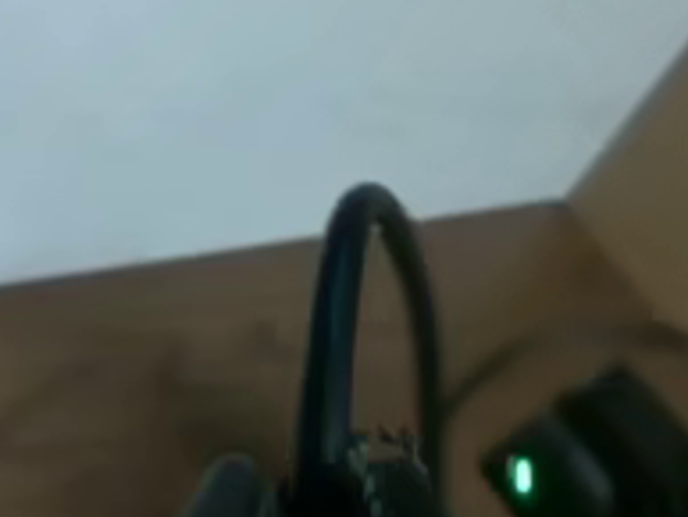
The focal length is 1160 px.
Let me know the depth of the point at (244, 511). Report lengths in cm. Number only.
8.2
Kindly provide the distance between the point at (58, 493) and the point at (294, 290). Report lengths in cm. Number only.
27.4
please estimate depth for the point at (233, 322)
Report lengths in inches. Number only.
32.1
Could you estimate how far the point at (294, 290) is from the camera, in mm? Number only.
872
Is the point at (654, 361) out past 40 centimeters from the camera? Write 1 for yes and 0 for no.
1
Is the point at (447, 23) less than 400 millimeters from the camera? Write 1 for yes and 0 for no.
0
